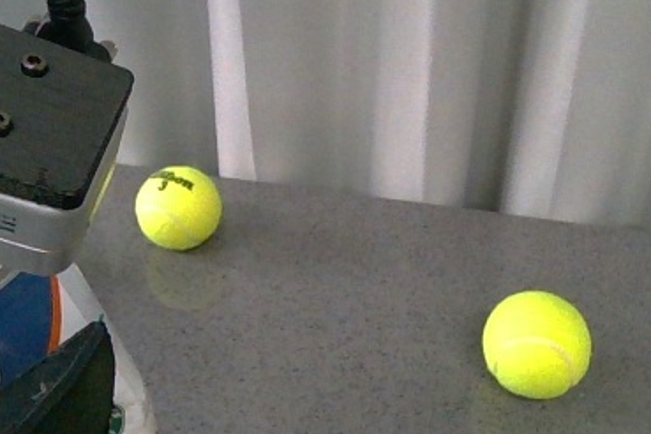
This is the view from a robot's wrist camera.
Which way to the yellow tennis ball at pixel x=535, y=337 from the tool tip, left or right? right
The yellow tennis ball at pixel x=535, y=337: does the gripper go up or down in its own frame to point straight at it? down
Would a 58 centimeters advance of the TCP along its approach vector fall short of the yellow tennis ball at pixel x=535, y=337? nope
